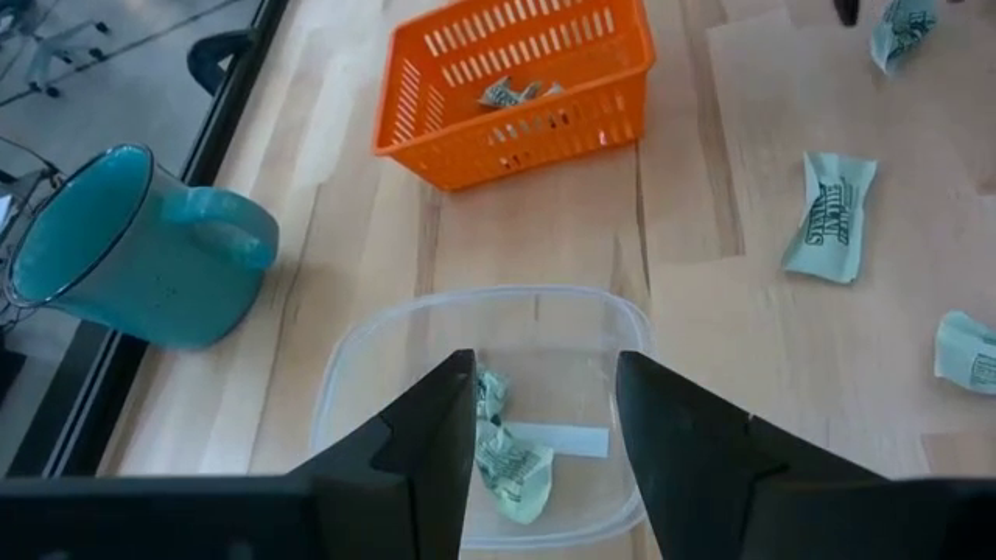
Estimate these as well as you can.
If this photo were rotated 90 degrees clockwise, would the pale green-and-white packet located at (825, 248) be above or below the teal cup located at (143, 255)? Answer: below
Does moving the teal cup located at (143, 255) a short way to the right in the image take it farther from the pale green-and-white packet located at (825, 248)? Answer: no
